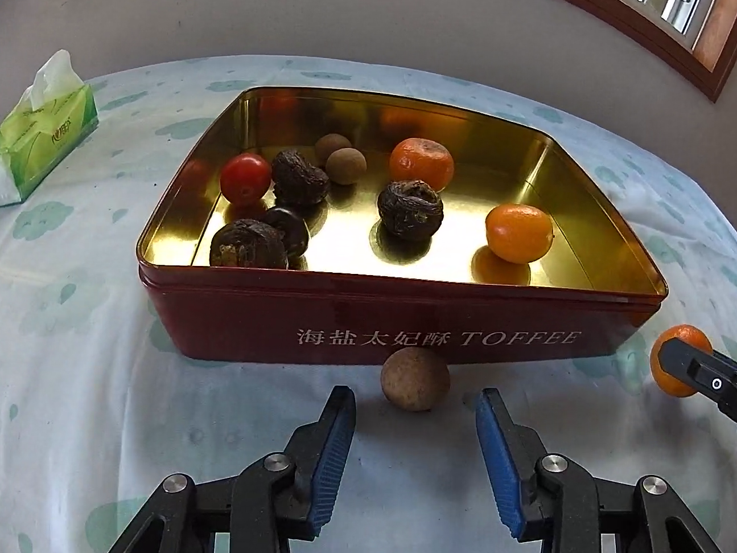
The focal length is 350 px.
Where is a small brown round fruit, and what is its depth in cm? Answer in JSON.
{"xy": [414, 379], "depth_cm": 11.9}
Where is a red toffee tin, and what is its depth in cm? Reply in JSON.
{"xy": [355, 320], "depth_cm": 11.5}
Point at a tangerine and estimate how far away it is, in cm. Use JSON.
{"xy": [689, 338], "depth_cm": 14.3}
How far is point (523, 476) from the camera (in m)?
0.07
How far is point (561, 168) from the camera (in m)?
0.23
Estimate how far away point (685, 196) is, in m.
0.48
